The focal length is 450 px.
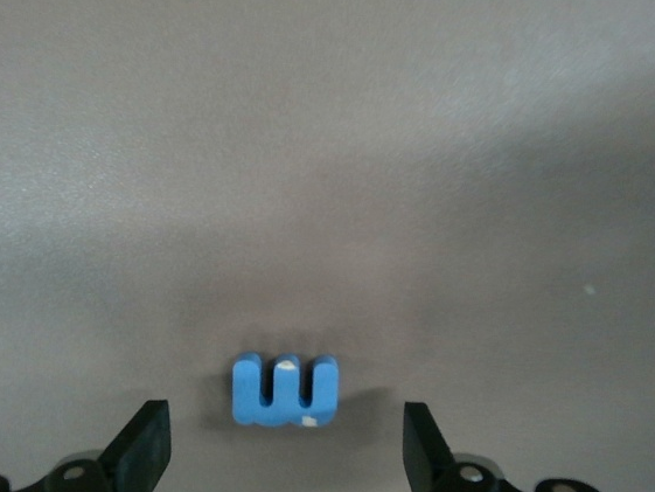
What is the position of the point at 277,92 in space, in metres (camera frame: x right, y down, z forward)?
(-0.016, -0.050, 0.149)

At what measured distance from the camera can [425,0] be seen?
5.78 inches

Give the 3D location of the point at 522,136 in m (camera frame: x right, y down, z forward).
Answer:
(0.065, -0.037, 0.153)

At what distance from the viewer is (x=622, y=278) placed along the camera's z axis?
0.161 m

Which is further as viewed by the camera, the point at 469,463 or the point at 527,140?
the point at 527,140

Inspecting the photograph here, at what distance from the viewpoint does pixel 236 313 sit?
0.158 metres

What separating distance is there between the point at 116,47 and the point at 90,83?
1.4 cm

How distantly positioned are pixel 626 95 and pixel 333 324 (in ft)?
0.407

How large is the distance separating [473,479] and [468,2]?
139 millimetres

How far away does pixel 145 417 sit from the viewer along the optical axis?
0.133 metres

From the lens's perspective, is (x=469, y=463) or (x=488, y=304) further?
(x=488, y=304)

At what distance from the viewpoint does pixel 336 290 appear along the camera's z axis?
15.8 cm

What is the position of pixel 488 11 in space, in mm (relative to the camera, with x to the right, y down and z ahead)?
(52, -75, 148)

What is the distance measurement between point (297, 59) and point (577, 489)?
0.140 metres

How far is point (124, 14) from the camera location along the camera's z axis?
0.144 meters

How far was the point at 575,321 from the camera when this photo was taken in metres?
0.163

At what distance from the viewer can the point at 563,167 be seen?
15.5cm

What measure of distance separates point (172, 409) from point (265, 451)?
0.124 feet

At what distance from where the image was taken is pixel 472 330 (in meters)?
0.162
